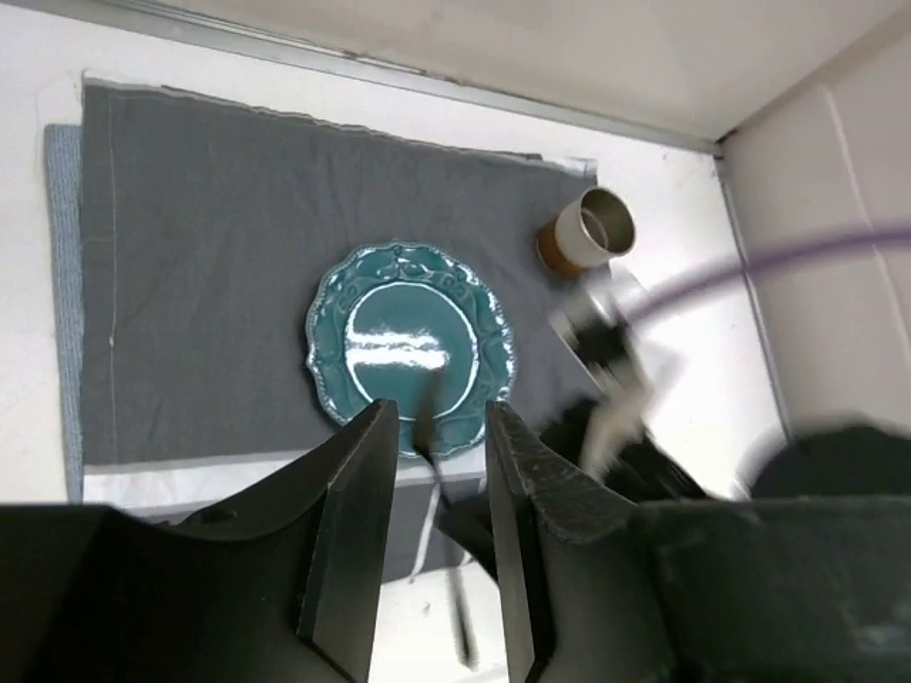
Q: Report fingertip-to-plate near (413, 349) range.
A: I estimate 369 mm.
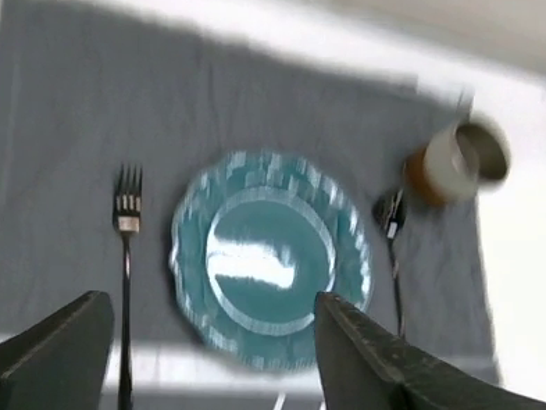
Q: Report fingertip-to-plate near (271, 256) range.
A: I estimate 364 mm.
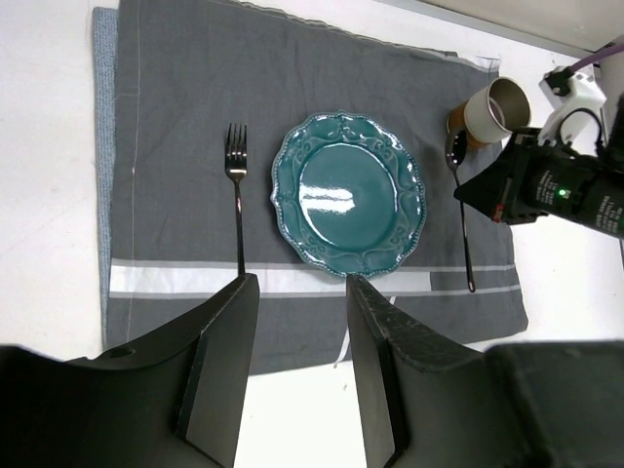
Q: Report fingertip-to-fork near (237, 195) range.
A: I estimate 282 mm.
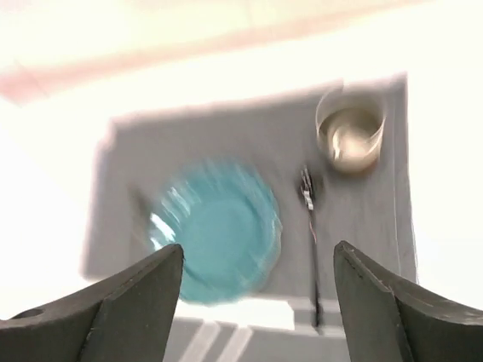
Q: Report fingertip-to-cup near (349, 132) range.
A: I estimate 334 mm.
